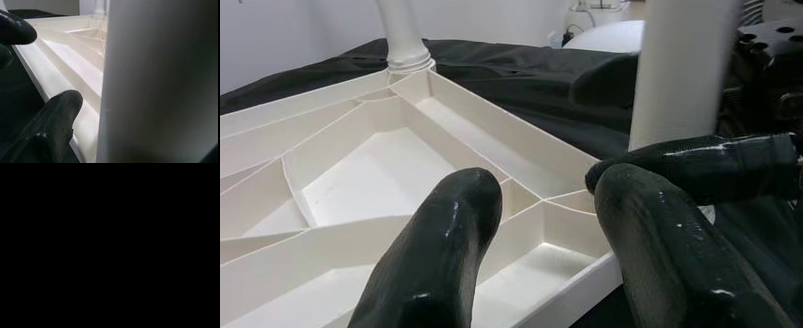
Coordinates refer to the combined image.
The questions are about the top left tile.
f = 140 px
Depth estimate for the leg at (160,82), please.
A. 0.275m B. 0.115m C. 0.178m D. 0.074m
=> D
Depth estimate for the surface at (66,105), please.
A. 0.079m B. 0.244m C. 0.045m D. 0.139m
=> A
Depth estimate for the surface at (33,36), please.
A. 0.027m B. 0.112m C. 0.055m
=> B
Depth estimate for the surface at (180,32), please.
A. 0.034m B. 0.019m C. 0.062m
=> C
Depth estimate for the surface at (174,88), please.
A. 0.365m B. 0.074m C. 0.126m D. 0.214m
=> B
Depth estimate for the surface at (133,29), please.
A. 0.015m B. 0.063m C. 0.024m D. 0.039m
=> B
